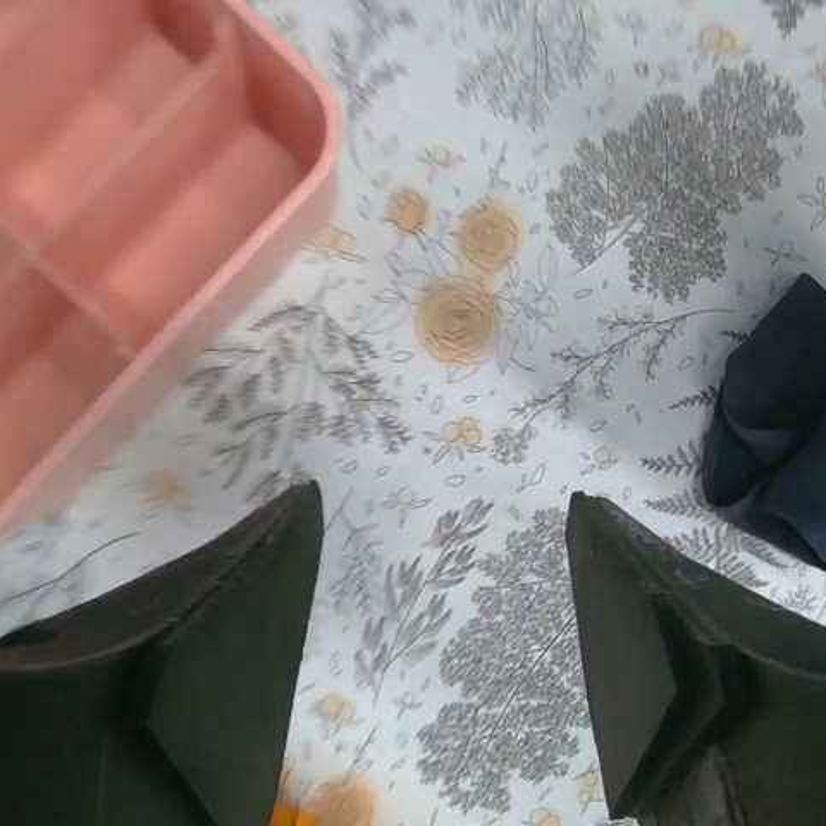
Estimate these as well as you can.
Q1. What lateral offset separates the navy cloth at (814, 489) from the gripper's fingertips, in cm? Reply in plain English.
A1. That's 16.0cm to the right.

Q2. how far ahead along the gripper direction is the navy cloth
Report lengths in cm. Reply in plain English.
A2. That'd be 10.4cm.

